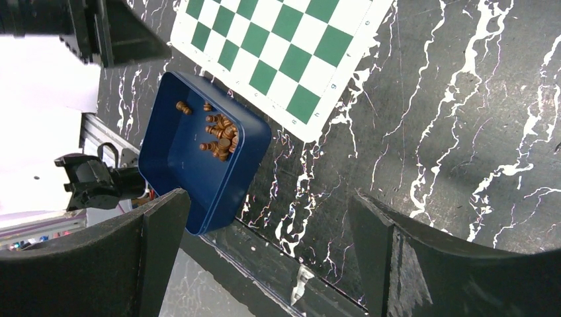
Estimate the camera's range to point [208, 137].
About 45.5 cm.

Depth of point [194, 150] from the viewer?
About 47.7 cm.

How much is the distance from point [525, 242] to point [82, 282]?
About 30.8 cm.

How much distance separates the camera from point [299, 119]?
About 35.7 cm.

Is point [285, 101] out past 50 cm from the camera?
No.

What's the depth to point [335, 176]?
About 33.6 cm.

